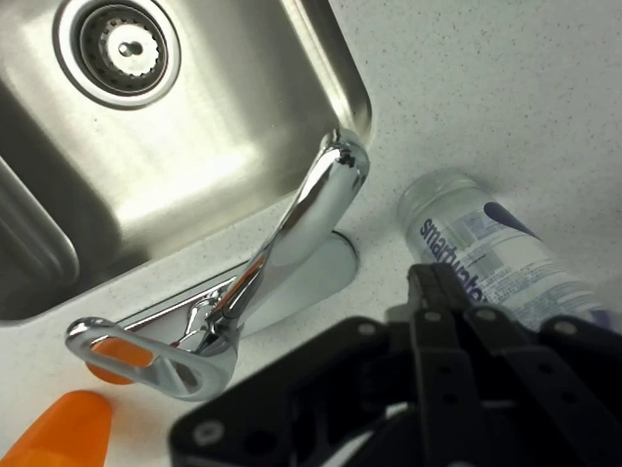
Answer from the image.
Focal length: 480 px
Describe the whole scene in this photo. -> A metal sink with a shiny chrome faucet is set into a pale speckled countertop, seen from above. A clear plastic bottle lies on the counter to the right, and a bright orange object is at the lower left. Dark gripper parts fill the bottom right of the view.
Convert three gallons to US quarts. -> Three US gallons is equal to 12 US quarts.
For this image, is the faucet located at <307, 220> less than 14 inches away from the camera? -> yes
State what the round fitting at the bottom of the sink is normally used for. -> Draining water and catching debris
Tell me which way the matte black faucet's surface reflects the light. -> The faucet isn't matte black; it is shiny, silver-coloured chrome.
